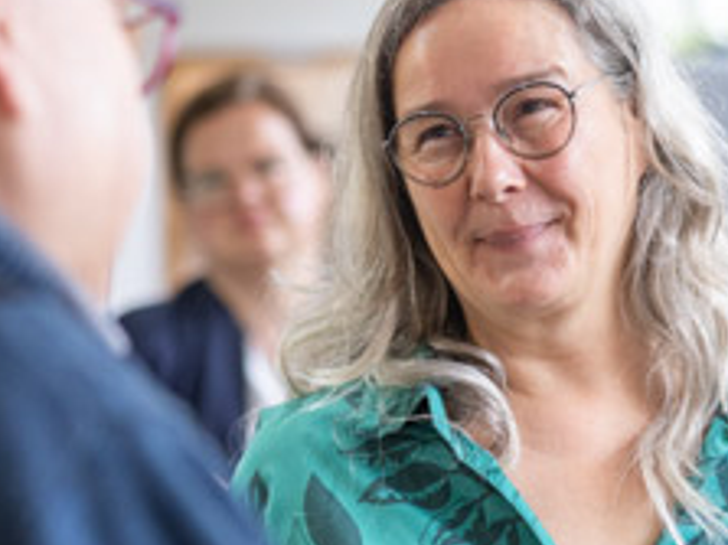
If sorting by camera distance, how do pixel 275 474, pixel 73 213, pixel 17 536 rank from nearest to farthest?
pixel 17 536 < pixel 73 213 < pixel 275 474

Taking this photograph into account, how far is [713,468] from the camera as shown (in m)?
1.84

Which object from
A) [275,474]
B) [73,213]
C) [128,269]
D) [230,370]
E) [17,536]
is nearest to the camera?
[17,536]

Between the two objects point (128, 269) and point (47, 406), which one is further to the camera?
point (128, 269)

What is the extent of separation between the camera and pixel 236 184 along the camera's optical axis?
4129 mm

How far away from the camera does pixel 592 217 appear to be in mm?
1887

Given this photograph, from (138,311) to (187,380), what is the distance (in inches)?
10.5

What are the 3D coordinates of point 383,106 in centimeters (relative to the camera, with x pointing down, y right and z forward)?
(-16, 2, 198)

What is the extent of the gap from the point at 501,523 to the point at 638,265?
342 mm

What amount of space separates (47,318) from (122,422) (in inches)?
2.5

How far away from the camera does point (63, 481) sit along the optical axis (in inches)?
33.1

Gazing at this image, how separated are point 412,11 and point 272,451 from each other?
44 cm

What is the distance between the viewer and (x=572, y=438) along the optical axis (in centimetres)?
188

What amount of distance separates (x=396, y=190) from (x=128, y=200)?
3.20 ft

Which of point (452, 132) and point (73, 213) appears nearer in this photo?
point (73, 213)

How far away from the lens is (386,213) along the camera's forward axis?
78.4 inches

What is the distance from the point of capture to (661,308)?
76.7 inches

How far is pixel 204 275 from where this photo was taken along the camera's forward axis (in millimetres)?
4065

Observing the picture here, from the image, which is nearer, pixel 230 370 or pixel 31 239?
pixel 31 239

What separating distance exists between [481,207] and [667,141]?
23 centimetres

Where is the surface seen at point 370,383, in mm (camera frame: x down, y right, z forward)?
(103, 6, 1871)

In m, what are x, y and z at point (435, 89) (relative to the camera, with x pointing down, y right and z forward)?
(-0.17, 0.07, 1.90)

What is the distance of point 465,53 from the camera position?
1.89 metres
